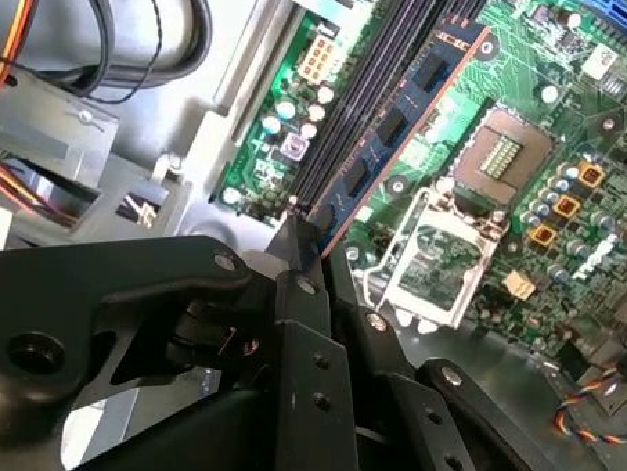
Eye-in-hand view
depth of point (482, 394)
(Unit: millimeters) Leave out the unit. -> 110
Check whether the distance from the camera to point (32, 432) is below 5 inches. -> yes
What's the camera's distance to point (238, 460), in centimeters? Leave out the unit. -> 7.2
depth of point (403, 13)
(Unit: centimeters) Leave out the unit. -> 24.8
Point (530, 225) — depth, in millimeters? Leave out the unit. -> 292
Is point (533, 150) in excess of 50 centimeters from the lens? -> no
